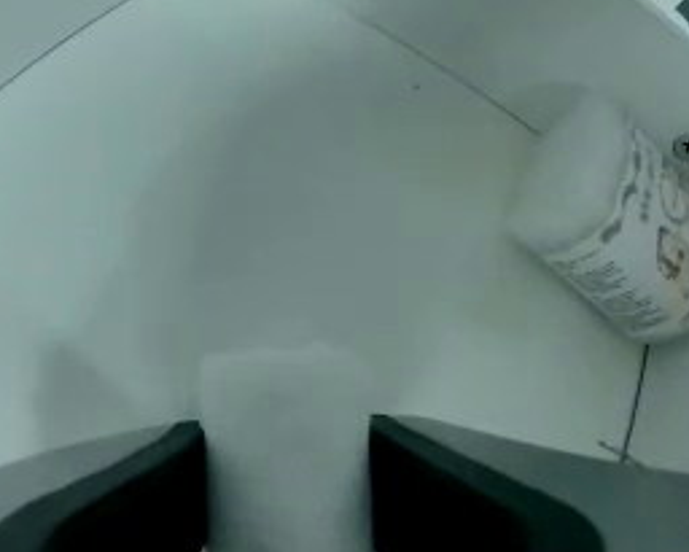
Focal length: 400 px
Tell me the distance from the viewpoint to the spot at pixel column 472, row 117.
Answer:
39.1 centimeters.
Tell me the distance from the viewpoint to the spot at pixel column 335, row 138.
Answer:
33.9 centimeters.
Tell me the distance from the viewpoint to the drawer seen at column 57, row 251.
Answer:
24.9 centimeters.
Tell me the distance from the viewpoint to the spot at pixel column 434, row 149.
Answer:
36.4 centimeters.
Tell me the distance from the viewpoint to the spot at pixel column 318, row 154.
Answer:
33.1 centimeters.
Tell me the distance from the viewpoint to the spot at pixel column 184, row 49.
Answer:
32.8 centimeters.
